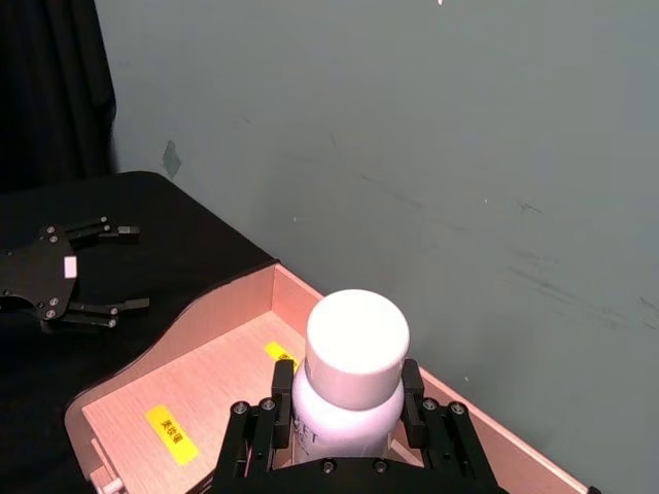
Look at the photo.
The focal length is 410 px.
Input: Estimate how far from the lens the spot at pixel column 284, row 40 is.
Output: about 18.5 in
Input: From the camera's point of view, is the spot at pixel column 583, row 381 or the spot at pixel column 282, row 142 farther away?
Output: the spot at pixel column 282, row 142
Input: If I'm looking through this camera, how far away is the spot at pixel column 441, row 361?
Output: about 18.3 in
Input: The spot at pixel column 583, row 381 is how far from the spot at pixel column 441, row 361?
Output: about 5.7 in
Input: what depth is the spot at pixel column 313, row 473 at
Output: about 3.9 in
Input: From the camera, how far is the spot at pixel column 22, row 225?
Output: about 23.2 in
Input: What distance is there between the spot at pixel column 313, row 473 and the spot at pixel column 284, row 40?
Output: about 18.8 in
Input: what is distance of the spot at pixel column 507, row 455 to the camera
Output: about 9.8 in
